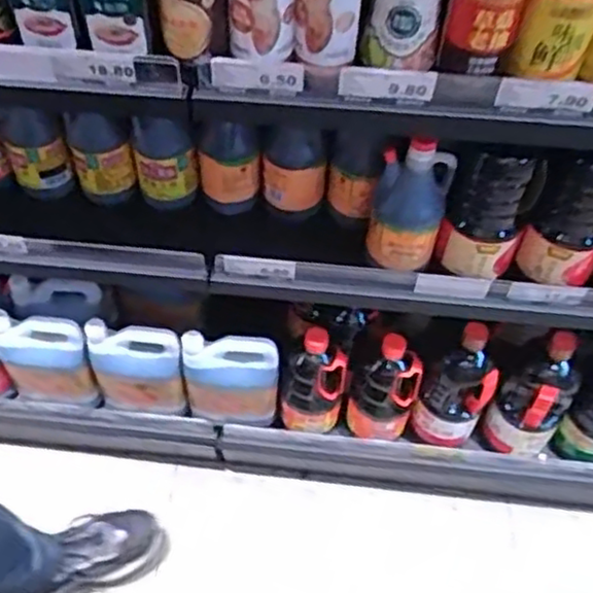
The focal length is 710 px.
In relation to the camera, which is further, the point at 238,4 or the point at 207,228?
the point at 207,228

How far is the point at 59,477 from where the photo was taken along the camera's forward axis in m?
1.317

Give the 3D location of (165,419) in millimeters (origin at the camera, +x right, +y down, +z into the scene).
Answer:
(-223, 207, 1199)

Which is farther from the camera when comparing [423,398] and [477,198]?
[423,398]

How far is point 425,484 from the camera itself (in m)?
1.253

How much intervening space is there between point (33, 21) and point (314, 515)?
934 millimetres

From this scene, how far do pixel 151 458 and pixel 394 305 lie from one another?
618 mm

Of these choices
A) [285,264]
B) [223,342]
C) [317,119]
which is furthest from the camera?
[223,342]

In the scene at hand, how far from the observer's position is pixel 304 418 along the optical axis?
1133 mm

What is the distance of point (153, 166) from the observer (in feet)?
3.070

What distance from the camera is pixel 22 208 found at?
3.322 feet

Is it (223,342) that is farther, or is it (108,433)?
(108,433)

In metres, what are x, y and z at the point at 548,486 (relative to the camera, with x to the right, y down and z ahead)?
(0.412, 0.311, 1.209)

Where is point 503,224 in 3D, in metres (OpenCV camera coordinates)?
(0.241, -0.084, 0.838)

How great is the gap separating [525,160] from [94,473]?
3.145 feet

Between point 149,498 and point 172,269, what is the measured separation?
1.814ft

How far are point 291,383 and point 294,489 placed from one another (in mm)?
287

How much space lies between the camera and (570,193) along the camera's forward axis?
806 mm

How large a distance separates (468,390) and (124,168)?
0.598 metres

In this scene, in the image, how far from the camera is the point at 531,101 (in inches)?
26.68

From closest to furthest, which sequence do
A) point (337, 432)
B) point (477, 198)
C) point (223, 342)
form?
point (477, 198) < point (223, 342) < point (337, 432)

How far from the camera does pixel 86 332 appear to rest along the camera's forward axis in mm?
1069

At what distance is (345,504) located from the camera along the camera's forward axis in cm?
128.1
